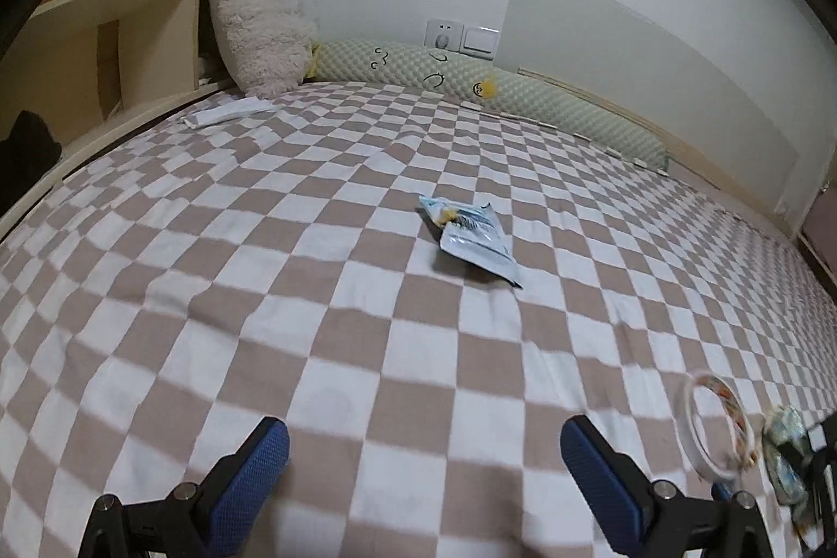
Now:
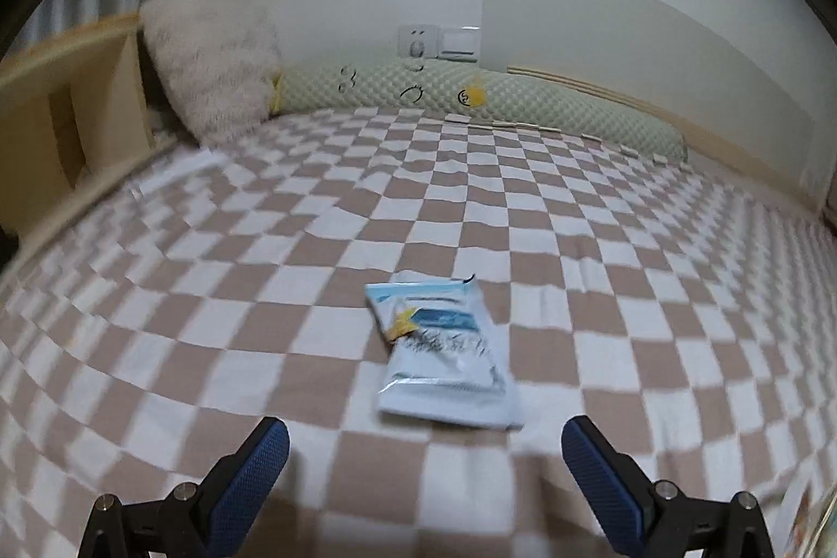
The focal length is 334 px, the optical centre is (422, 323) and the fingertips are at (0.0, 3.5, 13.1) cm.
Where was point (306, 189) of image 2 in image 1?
[353, 138]
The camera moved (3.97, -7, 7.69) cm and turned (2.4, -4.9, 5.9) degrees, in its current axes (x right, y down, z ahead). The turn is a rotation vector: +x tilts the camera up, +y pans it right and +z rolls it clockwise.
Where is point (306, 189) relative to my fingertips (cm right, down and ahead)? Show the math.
Match in image 1: (353, 138)
Lens distortion: significant, but it mostly cancels in the depth
Without the rotation = (353, 138) rotated by (-2.4, 4.9, -5.9) degrees = (366, 165)
Disparity in x = 366 - 306 = 60 px
Pixels from centre = 366 - 422 = -56 px
Depth = (focal length * move right - pixels from centre * move ahead) / disparity = (334 * 3.97 - (-56) * 7.69) / 60 = (1325.98 - (-430.64)) / 60 = 1756.62 / 60 = 29.3 cm
Right of the camera: about -11.4 cm
Down from the camera: about -13.1 cm
From the fingertips = (right, down, depth) - fingertips = (-11.4, -13.1, 29.3) - (0.0, 3.5, 13.1) = (-11.4, -16.6, 16.2) cm
Between the fingers? no
